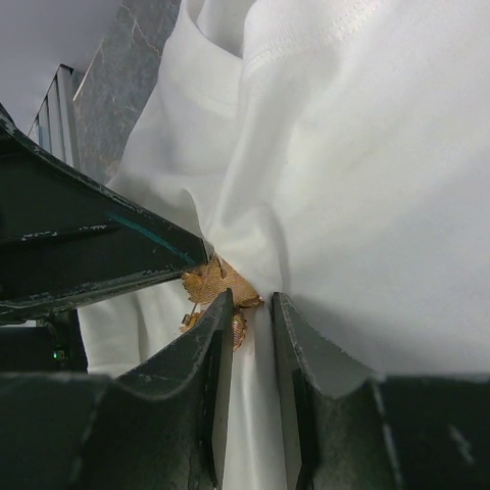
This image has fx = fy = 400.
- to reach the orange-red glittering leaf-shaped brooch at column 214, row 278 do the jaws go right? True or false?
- False.
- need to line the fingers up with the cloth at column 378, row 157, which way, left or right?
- Pretty sure it's right.
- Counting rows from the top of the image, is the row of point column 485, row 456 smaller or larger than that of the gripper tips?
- The row number is larger for point column 485, row 456.
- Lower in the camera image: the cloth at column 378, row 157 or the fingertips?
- The fingertips are lower in the camera image.
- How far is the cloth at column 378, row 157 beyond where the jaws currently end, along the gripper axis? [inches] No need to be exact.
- About 1 in.
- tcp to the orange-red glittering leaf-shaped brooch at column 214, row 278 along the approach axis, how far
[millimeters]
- Roughly 16 mm.
